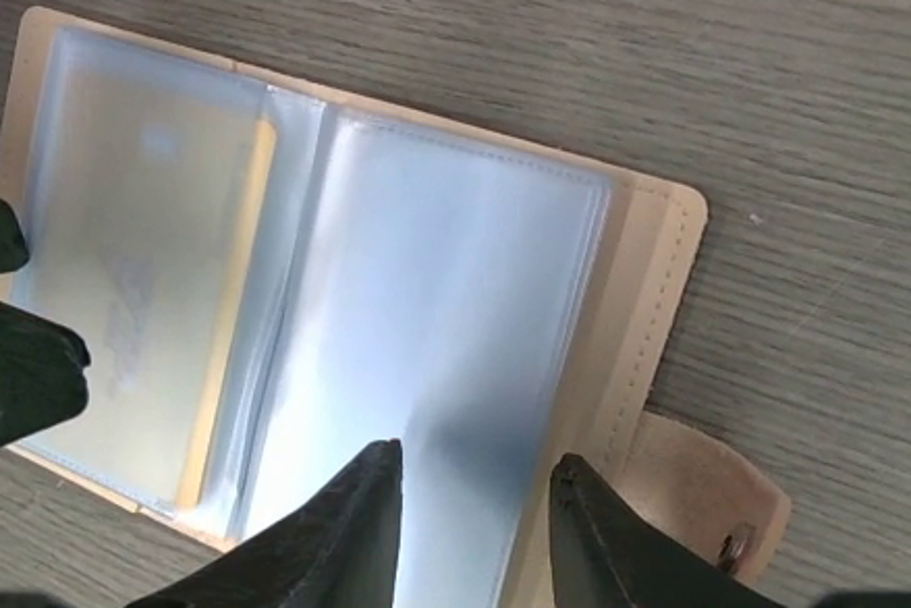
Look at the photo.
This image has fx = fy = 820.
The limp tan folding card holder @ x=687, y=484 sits 1.6 inches from the gripper's fingertips.
